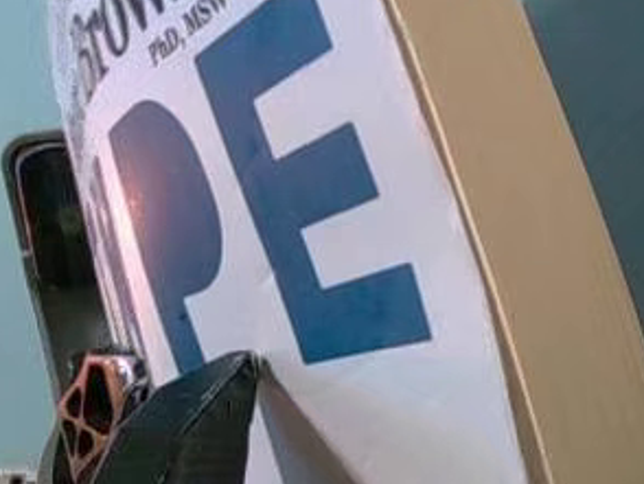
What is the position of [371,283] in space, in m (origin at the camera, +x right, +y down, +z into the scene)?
(0.005, 0.004, 0.091)

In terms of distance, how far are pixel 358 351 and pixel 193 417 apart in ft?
0.06

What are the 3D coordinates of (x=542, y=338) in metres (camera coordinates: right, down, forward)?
(0.020, 0.009, 0.076)

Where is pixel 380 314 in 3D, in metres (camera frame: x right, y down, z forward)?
(0.006, 0.007, 0.091)

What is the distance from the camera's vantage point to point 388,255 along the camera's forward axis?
87 millimetres

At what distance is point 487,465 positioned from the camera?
8.1 centimetres

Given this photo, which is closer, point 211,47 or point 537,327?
point 537,327

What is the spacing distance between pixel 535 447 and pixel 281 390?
0.144 ft

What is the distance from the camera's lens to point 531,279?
0.253 feet

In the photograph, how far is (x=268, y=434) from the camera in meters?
0.12

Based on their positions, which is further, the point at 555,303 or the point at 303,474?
the point at 303,474

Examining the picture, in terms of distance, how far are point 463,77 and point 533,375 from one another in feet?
0.09

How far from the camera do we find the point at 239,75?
0.351ft

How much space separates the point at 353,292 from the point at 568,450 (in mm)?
29

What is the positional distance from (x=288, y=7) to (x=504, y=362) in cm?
4.5

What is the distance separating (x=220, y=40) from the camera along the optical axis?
0.11m

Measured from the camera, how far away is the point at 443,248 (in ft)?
0.26

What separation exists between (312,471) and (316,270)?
0.03 m

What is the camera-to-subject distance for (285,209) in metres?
0.10

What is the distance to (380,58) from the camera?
0.08 m
